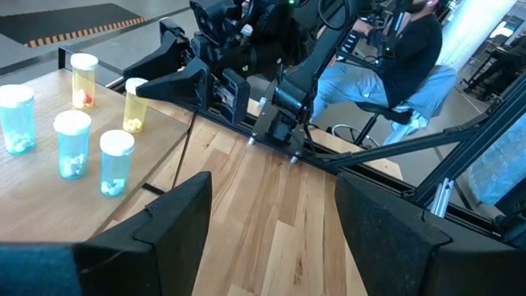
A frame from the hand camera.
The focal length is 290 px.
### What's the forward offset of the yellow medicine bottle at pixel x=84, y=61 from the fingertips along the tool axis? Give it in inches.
Roughly 9.4 inches.

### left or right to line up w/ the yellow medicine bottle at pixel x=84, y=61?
Left.

